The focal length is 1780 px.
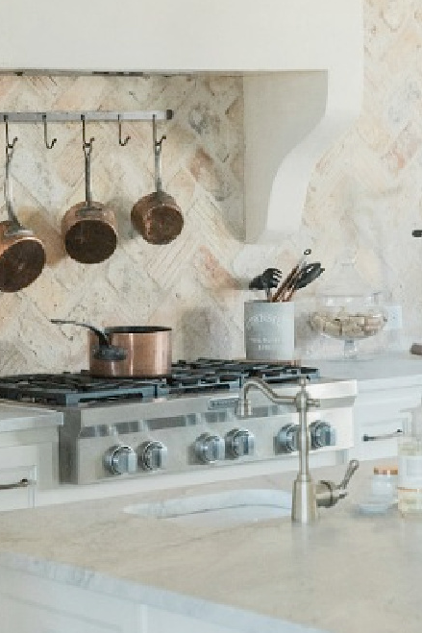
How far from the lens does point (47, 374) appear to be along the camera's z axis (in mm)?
5439

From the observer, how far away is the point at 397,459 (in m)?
3.22

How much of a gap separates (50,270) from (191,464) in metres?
0.86

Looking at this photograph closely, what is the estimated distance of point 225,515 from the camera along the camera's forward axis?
332 centimetres

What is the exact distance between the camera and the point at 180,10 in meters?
5.15

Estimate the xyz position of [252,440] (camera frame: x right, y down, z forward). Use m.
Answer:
(0.12, 0.35, 5.11)

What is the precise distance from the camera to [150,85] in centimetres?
570

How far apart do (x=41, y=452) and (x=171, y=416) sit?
388mm

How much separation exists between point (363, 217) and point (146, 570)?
373 cm

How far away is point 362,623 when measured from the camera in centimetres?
230

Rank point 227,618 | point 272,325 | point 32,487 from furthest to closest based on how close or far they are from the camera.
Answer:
point 272,325
point 32,487
point 227,618

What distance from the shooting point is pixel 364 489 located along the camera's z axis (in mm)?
3349

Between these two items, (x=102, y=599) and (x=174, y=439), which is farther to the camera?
(x=174, y=439)

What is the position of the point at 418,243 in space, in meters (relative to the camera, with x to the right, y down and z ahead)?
(0.75, -0.26, 6.40)

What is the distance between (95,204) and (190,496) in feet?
7.66

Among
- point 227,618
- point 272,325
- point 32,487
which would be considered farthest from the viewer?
point 272,325

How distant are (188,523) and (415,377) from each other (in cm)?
264

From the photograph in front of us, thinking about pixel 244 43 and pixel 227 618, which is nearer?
pixel 227 618

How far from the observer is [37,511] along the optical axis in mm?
3203

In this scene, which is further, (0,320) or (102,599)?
(0,320)

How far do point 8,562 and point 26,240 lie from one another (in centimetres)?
253

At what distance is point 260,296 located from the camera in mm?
6005

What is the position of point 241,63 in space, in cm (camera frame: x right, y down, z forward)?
(9, -76, 531)
